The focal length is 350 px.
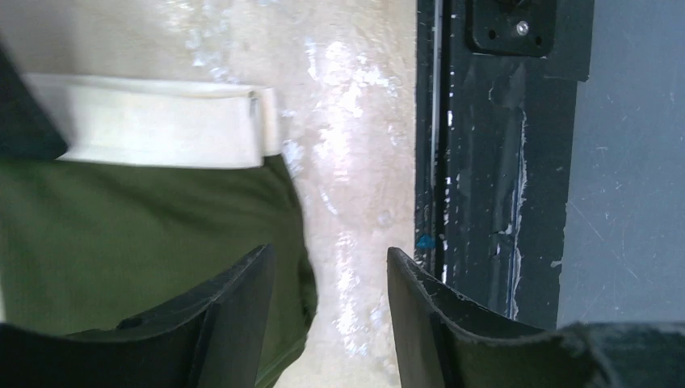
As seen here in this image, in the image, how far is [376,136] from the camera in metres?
0.23

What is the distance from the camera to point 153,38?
180mm

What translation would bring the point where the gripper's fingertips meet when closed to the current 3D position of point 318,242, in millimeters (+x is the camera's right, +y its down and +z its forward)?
(-11, 5, 76)

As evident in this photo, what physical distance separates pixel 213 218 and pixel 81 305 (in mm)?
81

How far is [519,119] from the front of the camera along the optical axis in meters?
0.26

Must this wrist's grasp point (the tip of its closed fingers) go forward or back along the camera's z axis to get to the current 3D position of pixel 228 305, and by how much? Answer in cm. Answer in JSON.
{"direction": "back", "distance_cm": 5.9}

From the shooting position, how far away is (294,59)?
0.20 metres

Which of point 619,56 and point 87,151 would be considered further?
point 619,56

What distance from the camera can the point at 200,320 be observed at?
7.4cm

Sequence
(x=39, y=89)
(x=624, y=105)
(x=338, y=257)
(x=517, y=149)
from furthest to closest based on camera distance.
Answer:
(x=624, y=105), (x=517, y=149), (x=338, y=257), (x=39, y=89)

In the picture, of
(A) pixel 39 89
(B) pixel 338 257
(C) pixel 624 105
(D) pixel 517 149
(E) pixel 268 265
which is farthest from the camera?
(C) pixel 624 105

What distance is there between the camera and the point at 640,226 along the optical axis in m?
0.31

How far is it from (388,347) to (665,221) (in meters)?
0.29

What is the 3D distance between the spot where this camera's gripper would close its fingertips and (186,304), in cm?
7.1

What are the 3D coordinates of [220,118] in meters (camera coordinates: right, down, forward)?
(-0.071, -0.043, 0.195)

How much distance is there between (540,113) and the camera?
10.19 inches

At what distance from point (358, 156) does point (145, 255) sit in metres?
0.14

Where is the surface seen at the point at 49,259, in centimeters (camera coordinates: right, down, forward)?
(-15.2, 3.3, 17.7)

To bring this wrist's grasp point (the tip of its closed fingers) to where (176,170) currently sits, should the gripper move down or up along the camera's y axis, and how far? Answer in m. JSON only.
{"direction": "up", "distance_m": 0.038}

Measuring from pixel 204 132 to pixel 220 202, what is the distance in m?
0.04

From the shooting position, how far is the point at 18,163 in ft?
0.55

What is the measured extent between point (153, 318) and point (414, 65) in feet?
0.69

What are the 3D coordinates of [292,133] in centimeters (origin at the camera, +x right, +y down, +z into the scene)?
(-3.3, -3.7, 21.0)

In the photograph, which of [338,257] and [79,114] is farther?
[338,257]

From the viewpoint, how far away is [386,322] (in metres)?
0.25

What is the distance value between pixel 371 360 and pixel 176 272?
14.6 cm

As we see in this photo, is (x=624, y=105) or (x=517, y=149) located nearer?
(x=517, y=149)
